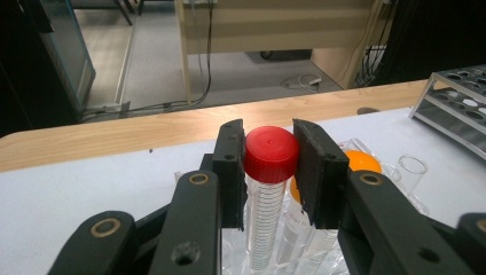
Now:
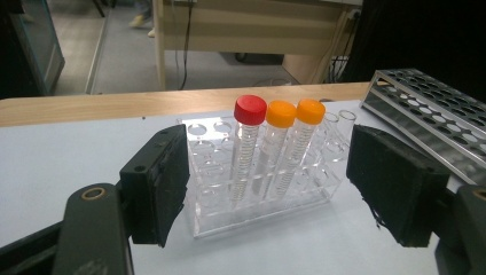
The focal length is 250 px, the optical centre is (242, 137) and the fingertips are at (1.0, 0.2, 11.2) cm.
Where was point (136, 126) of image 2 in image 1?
[142, 163]
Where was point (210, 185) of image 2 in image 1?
out of view
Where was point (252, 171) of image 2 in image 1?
[274, 256]
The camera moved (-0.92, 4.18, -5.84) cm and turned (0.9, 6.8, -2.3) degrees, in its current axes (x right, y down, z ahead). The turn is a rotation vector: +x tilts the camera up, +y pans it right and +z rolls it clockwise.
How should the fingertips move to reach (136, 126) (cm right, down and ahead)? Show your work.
In image 1: (142, 163)
Lens distortion: small
With the camera's turn undone = (142, 163) rotated by (-0.9, -6.8, 2.3) degrees = (104, 164)
Parallax in y = 164 − 126 = 38 px
Pixels from centre = 164 − 137 = 27 px
Depth = (focal length × move down − pixels from centre × move ahead) ÷ parallax = (250 × 4.18 − 27 × (-5.84)) ÷ 38 = (1045 − (-157.68)) ÷ 38 = 1202.68 ÷ 38 = 31.6 cm
Right of the camera = (x − centre x) × depth ÷ focal length = (136 − 242) × 31.6 ÷ 250 = -13.4 cm
Down from the camera = (y − centre y) × depth ÷ focal length = (126 − 137) × 31.6 ÷ 250 = -1.4 cm
From the fingertips = (right, down, depth) − fingertips = (-13.4, -1.4, 31.6) − (1.0, 0.2, 11.2) = (-14.4, -1.6, 20.4) cm
Would the fingertips close on that exact spot? no
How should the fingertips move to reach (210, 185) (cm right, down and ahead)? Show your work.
In image 1: out of view, so can't triangulate
Estimated depth ≈ 17.8 cm
Right of the camera = (x − centre x) × depth ÷ focal length = (210 − 242) × 17.8 ÷ 250 = -2.3 cm
Down from the camera = (y − centre y) × depth ÷ focal length = (185 − 137) × 17.8 ÷ 250 = 3.4 cm
From the fingertips = (right, down, depth) − fingertips = (-2.3, 3.4, 17.8) − (1.0, 0.2, 11.2) = (-3.3, 3.2, 6.6) cm
Would the fingertips close on that exact spot? no
